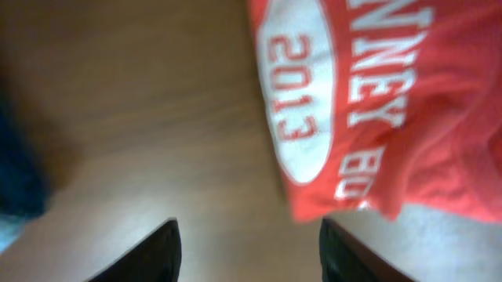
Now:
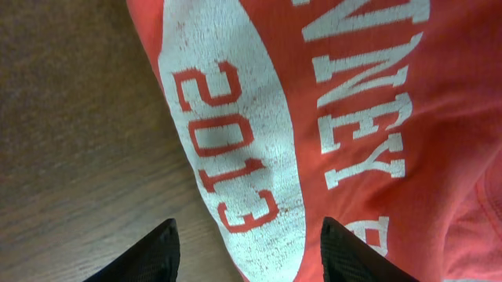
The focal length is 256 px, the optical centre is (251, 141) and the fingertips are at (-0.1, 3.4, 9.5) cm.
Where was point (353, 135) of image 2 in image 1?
[371, 91]
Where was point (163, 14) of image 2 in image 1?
[269, 3]
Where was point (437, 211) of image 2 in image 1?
[415, 149]
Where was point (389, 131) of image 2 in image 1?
[396, 93]
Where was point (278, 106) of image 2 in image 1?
[329, 65]
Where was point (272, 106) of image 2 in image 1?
[326, 65]
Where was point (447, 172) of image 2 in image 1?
[429, 127]
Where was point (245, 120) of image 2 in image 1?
[308, 71]
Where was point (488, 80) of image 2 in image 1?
[473, 69]
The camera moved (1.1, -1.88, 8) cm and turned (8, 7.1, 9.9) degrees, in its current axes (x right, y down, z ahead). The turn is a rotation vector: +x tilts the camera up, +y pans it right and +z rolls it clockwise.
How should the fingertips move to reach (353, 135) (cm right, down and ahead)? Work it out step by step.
Same point in image 1: (371, 91)
Lens distortion: small
With the camera's turn undone = (371, 91) rotated by (-8, -7.1, -9.9) degrees = (326, 113)
Parallax in x = 326 - 353 = -27 px
Pixels from centre = 326 - 251 = 75 px
Depth = (focal length * move right - pixels from centre * move ahead) / parallax = (256 * 1.1 - 75 * 8) / (-27) = (281.6 - 600) / (-27) = -318.4 / (-27) = 11.8 cm
Right of the camera = (x - centre x) * depth / focal length = (353 - 251) * 11.8 / 256 = 4.7 cm
Down from the camera = (y - centre y) * depth / focal length = (135 - 141) * 11.8 / 256 = -0.3 cm
Offset = (right, down, depth) - fingertips = (4.7, -0.3, 11.8) - (-0.1, 3.4, 9.5) = (4.8, -3.7, 2.3) cm
If I closed now, would that point be between the fingertips? no
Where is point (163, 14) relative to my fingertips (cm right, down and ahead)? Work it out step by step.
Same point in image 1: (269, 3)
Lens distortion: small
With the camera's turn undone = (269, 3) rotated by (-8, -7.1, -9.9) degrees = (218, 47)
Parallax in x = 218 - 163 = 55 px
Pixels from centre = 218 - 251 = -33 px
Depth = (focal length * move right - pixels from centre * move ahead) / parallax = (256 * 1.1 - (-33) * 8) / 55 = (281.6 - (-264)) / 55 = 545.6 / 55 = 9.9 cm
Right of the camera = (x - centre x) * depth / focal length = (163 - 251) * 9.9 / 256 = -3.4 cm
Down from the camera = (y - centre y) * depth / focal length = (14 - 141) * 9.9 / 256 = -4.9 cm
Offset = (right, down, depth) - fingertips = (-3.4, -4.9, 9.9) - (-0.1, 3.4, 9.5) = (-3.3, -8.3, 0.4) cm
If I closed now, would that point be between the fingertips? no
